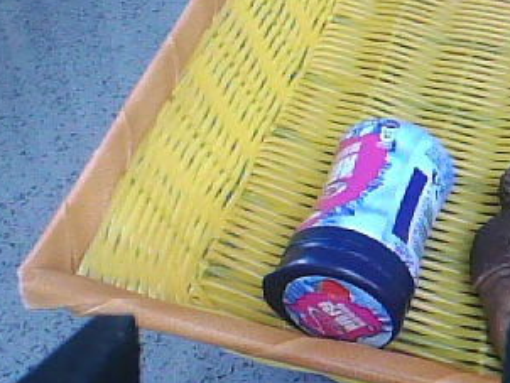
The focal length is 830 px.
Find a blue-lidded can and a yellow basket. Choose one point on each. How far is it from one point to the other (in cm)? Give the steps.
Blue-lidded can: at (345, 280), depth ≈ 26.9 cm
Yellow basket: at (330, 19), depth ≈ 42.8 cm
Difference across the image ≈ 11.5 cm
Depth difference = 42.8 - 26.9 = 15.9 cm
Distance = √(difference across the image² + depth difference²) = √(11.5² + 15.9²) = 19.6 cm
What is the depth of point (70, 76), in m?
0.412
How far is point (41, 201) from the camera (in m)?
0.363
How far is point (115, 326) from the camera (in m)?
0.107
